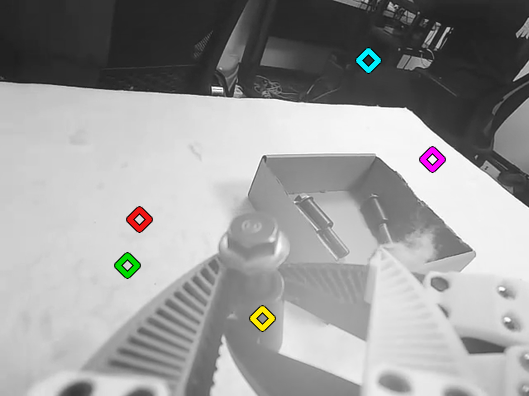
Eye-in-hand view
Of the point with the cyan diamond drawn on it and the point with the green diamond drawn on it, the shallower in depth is the point with the green diamond drawn on it.
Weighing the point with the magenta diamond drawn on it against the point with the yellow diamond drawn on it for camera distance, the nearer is the point with the yellow diamond drawn on it.
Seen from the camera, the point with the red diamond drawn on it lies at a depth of 30.4 cm.
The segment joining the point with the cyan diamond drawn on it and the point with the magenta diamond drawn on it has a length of 174.6 cm.
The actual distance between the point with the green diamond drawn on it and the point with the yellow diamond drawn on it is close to 17.6 cm.
